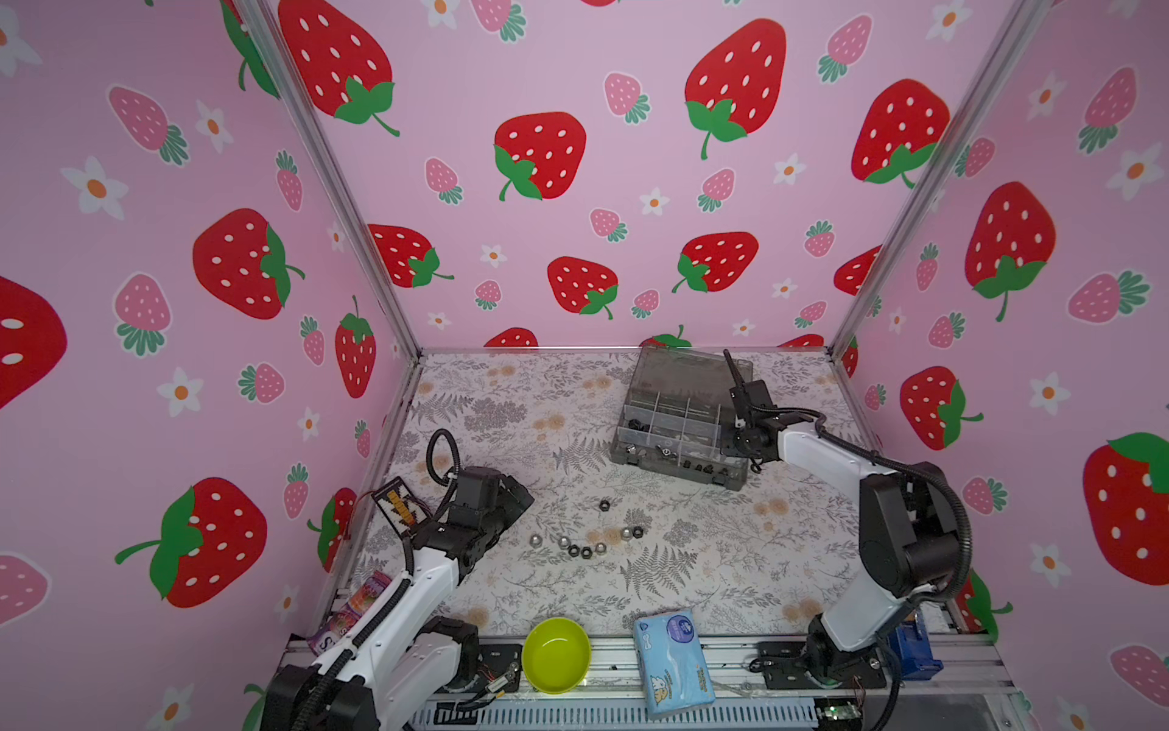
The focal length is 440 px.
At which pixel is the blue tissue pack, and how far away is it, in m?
(673, 664), 0.702 m
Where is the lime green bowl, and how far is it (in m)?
(556, 652), 0.760 m
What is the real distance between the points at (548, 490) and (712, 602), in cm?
39.4
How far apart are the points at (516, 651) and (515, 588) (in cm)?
10.7
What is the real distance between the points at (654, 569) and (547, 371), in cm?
57.5
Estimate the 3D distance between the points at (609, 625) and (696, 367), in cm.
67.9
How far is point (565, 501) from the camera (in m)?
0.952
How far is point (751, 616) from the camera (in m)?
0.810
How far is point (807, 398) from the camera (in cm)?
113.6
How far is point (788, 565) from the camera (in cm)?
86.7
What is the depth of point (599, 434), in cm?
106.5
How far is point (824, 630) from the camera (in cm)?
65.9
